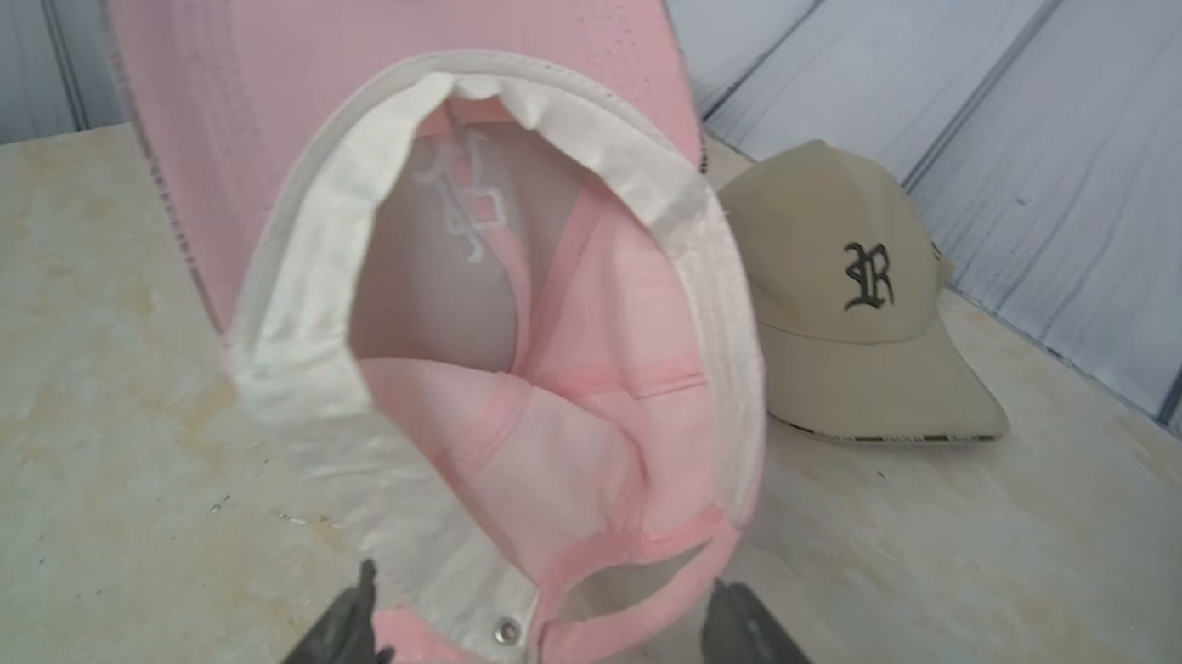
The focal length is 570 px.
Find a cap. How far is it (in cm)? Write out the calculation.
Pixel: (850, 270)
Opposite edges: (793, 149), (896, 440)
Apparent size = √((896 − 793)² + (440 − 149)²) = 309 px
Actual size ≈ 18.8 cm
Depth = focal length × actual size / apparent size = 570 × 18.8 / 309 = 34.7 cm
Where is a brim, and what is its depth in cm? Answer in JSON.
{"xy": [266, 12], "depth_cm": 17.2}
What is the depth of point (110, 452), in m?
0.303
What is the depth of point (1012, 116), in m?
0.427
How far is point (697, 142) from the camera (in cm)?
22.9
